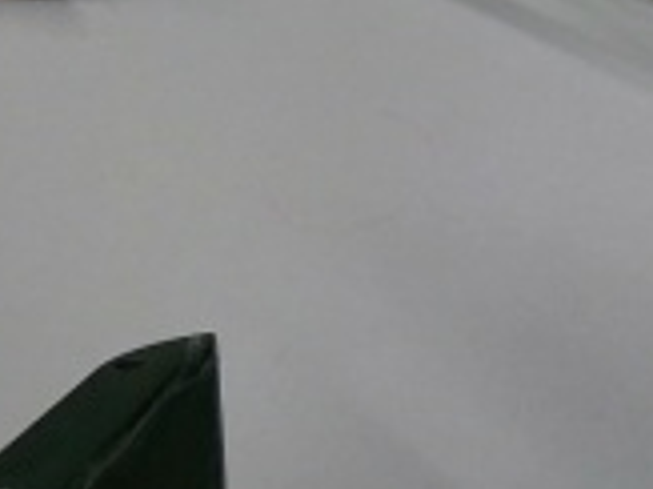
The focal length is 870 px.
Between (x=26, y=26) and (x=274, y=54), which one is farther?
(x=26, y=26)

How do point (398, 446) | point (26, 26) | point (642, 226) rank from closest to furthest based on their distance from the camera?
1. point (398, 446)
2. point (642, 226)
3. point (26, 26)

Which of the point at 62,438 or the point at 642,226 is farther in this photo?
the point at 642,226

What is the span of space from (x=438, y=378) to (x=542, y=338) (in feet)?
0.068

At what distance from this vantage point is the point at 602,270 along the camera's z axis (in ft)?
0.540

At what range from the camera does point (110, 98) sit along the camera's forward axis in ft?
0.790

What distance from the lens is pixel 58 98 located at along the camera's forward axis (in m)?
0.247

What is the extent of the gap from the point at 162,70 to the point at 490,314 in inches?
4.91

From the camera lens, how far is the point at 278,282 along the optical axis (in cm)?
18.3

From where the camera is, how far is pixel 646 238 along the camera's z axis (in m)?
0.167

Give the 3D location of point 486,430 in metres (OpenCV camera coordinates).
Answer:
(0.028, 0.032, 0.147)

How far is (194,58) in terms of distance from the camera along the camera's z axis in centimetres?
24.6

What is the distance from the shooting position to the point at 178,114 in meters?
0.230

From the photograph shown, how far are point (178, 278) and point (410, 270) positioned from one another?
5.0 cm

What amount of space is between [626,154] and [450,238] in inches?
1.73

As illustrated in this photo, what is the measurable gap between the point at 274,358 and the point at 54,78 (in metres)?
0.124

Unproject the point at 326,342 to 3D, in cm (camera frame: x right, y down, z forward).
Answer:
(0.1, 1.9, 16.9)

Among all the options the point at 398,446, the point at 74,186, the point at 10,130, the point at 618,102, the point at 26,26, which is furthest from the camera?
the point at 26,26

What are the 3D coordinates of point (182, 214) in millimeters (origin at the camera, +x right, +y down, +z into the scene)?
(-31, -6, 204)

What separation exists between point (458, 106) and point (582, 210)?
46 mm

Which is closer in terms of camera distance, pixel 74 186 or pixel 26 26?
pixel 74 186

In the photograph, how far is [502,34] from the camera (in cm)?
22.3

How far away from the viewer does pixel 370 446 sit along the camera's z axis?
0.494 ft
